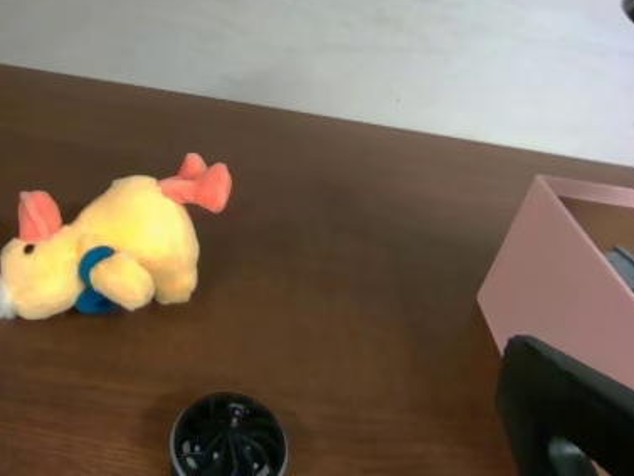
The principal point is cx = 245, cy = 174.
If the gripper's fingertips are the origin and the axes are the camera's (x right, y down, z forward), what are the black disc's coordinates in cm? [-0.6, 8.2, 14.1]
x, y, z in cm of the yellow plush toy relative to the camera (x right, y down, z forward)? [-7.7, 4.8, 29.9]
